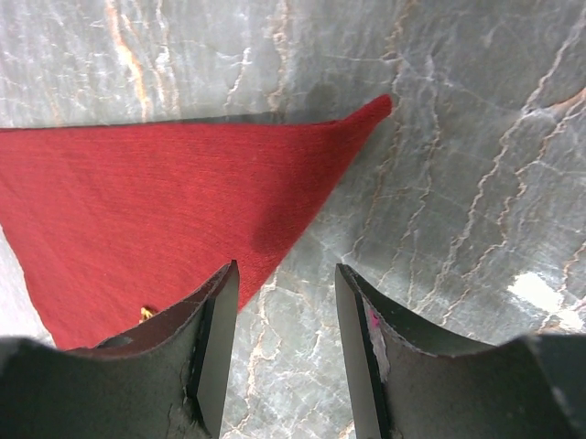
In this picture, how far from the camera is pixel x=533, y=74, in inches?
Around 3.9 inches.
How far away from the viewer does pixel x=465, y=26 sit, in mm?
Around 103 millimetres.
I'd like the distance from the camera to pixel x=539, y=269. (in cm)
Around 11.7 centimetres.
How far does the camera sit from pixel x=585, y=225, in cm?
Around 10.6 centimetres.
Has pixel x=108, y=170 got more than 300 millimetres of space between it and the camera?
No.
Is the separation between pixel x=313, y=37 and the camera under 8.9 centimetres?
No.
